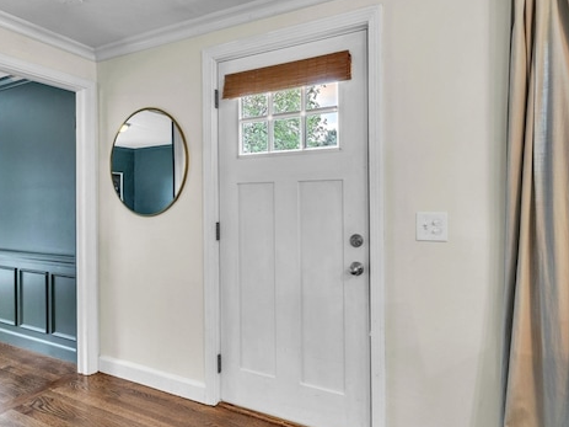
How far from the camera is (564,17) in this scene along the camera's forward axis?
1.47m

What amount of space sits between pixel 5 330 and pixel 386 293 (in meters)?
3.62

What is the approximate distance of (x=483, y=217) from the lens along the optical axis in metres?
1.70

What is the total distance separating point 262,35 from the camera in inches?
87.3

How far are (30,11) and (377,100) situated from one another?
6.90 ft

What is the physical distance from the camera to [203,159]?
7.98 feet

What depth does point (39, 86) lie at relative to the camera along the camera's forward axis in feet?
11.1

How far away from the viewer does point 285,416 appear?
224 centimetres

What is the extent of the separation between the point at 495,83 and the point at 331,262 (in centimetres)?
115

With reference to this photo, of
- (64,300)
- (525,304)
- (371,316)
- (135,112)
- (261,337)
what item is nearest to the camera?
(525,304)

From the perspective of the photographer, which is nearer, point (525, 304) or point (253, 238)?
point (525, 304)

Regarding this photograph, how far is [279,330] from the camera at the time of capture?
224cm

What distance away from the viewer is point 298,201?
85.0 inches

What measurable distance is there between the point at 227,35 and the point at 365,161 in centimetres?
118

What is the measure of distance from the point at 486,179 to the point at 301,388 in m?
1.47

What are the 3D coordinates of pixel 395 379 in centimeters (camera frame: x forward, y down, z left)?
(189, 81, -54)

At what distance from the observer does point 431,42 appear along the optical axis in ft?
5.81

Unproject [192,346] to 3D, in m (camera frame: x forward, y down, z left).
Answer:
(2.54, 0.85, 0.59)

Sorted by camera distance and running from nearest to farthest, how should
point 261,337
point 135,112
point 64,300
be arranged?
point 261,337 < point 135,112 < point 64,300

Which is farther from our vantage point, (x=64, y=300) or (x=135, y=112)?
(x=64, y=300)

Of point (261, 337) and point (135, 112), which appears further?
point (135, 112)

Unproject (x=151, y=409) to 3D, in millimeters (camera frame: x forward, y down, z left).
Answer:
(2409, 1188, 804)

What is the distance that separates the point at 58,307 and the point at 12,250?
808 millimetres
